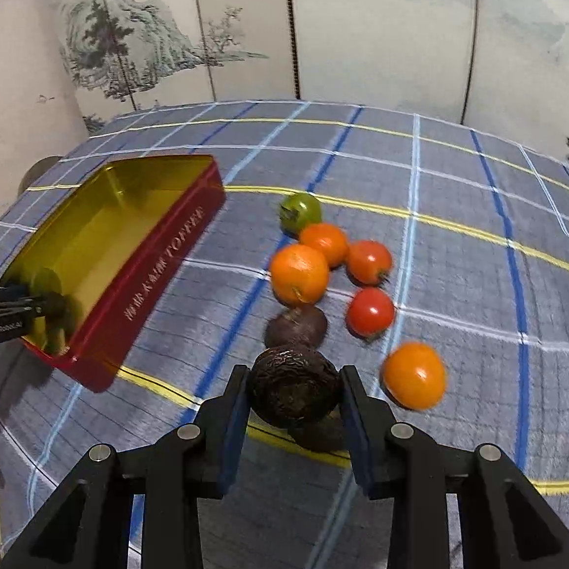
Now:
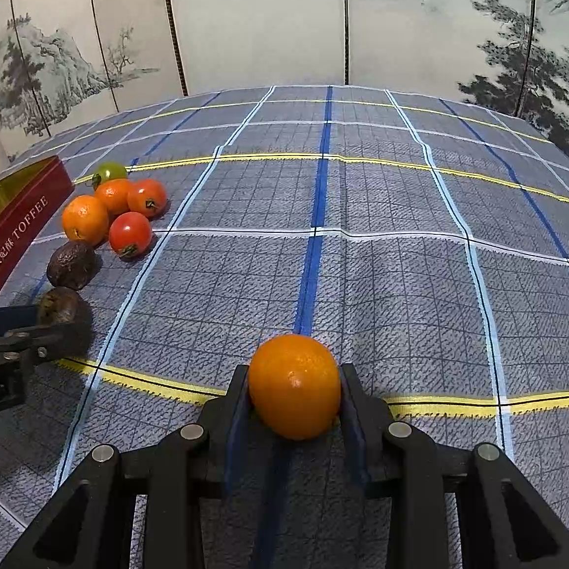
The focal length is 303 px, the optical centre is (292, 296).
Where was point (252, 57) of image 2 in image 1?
[374, 66]
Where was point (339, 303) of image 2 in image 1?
[540, 408]
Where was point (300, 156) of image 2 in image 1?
[489, 237]
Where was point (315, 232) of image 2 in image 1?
[522, 338]
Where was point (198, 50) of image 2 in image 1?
[317, 48]
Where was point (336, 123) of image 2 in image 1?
[501, 193]
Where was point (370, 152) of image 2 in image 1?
[538, 244]
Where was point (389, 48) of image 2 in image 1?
[509, 88]
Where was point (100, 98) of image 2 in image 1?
[195, 73]
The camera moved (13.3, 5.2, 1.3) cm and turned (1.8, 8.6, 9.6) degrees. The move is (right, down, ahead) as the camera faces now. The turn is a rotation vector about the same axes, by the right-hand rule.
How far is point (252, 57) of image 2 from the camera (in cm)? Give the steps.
Same point in image 1: (374, 66)
Lens distortion: too large to triangulate
Depth by eye ≈ 66.0 cm
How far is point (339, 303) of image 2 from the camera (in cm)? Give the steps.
Same point in image 1: (540, 408)
Lens distortion: too large to triangulate
Depth by eye ≈ 15.2 cm
